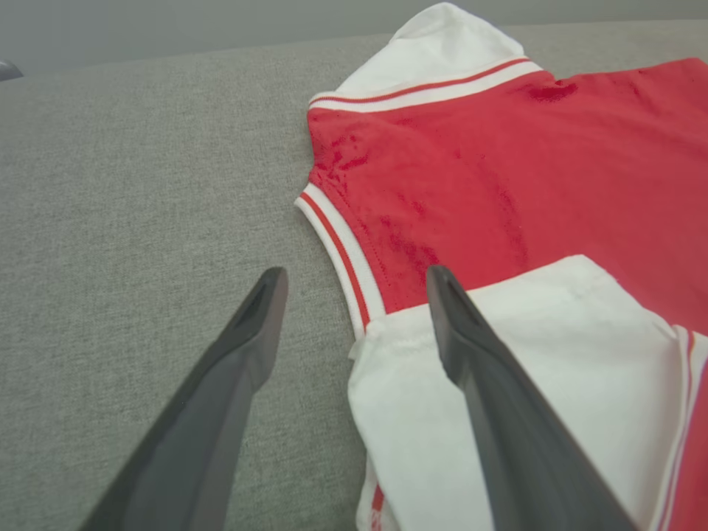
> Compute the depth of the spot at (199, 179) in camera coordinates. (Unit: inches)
7.6 inches
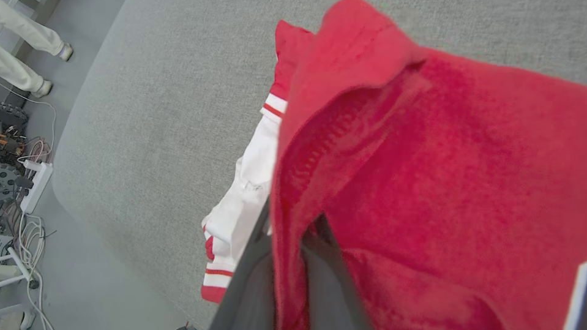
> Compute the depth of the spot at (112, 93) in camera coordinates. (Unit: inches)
16.0 inches
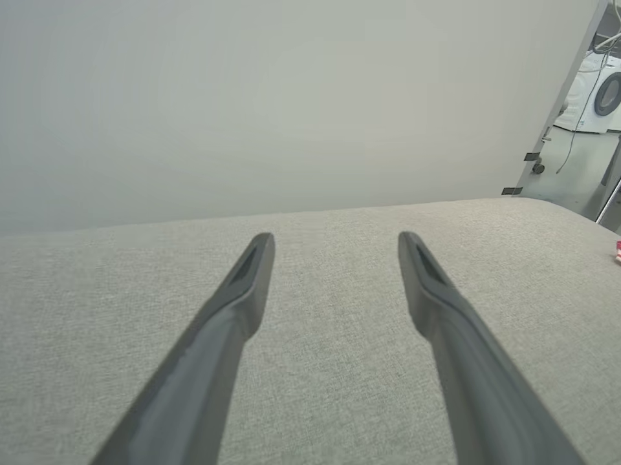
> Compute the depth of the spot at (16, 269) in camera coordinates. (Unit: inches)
10.9 inches
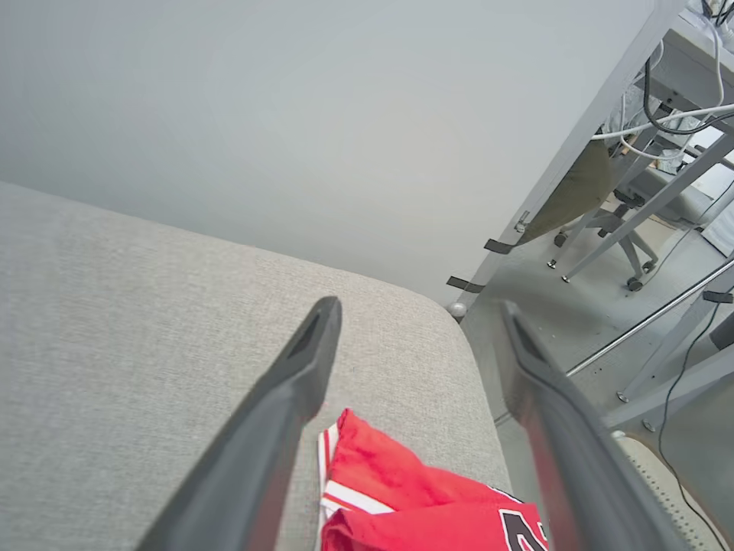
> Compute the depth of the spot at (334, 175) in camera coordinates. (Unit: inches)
21.5 inches
